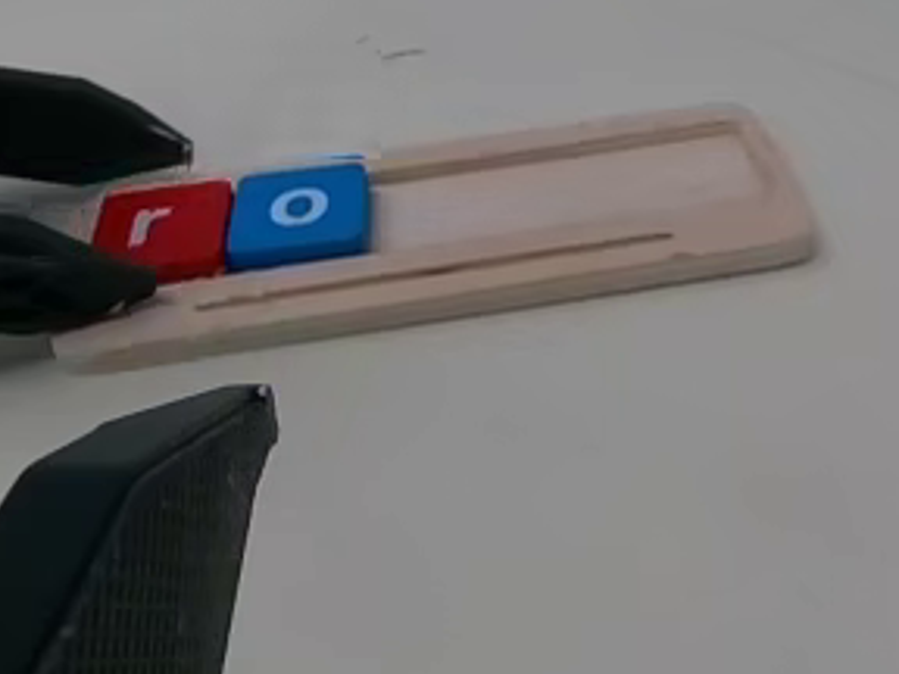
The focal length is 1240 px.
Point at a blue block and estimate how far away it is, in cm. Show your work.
Location: (301, 213)
Edges: (230, 225), (369, 205)
Apparent size = √((369 − 230)² + (225 − 205)²) = 140 px
Actual size ≈ 3.3 cm
Depth = focal length × actual size / apparent size = 1240 × 3.3 / 140 = 29.2 cm
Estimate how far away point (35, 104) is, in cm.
29.9
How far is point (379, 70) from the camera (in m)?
0.352
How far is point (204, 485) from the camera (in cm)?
8.7
